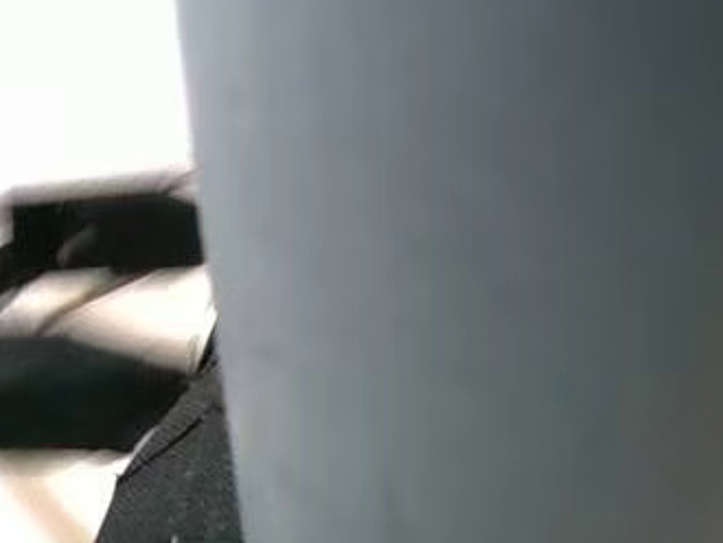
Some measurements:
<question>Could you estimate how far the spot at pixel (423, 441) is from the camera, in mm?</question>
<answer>It's roughly 53 millimetres from the lens.</answer>
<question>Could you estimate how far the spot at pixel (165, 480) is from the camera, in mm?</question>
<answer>Roughly 73 millimetres from the viewpoint.</answer>
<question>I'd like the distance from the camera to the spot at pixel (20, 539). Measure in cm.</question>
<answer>I'd estimate 30.8 centimetres.</answer>
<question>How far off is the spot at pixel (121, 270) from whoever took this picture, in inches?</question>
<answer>8.6 inches, roughly.</answer>
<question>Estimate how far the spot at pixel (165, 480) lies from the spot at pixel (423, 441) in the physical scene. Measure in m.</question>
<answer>It comes to 0.028 metres.</answer>
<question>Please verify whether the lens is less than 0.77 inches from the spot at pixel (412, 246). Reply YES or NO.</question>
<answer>NO</answer>
